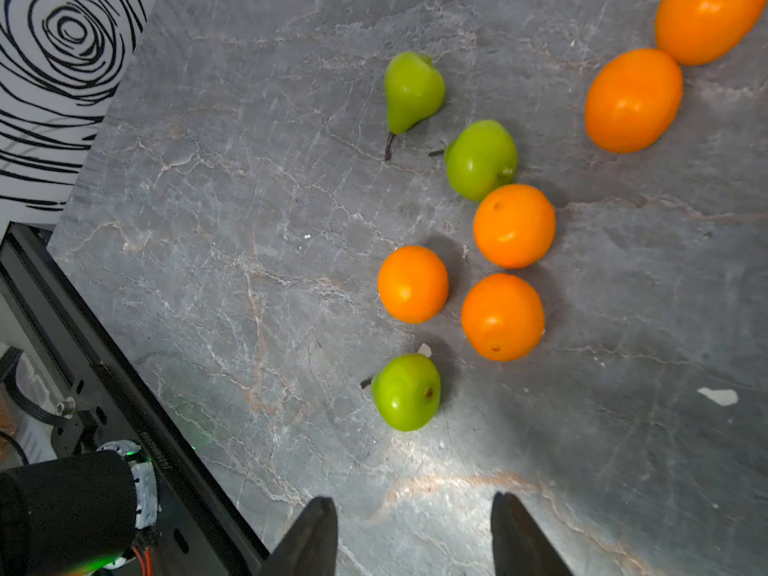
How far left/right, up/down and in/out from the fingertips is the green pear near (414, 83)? 0.1 cm to the left, then 9.9 cm up, then 13.1 cm forward.
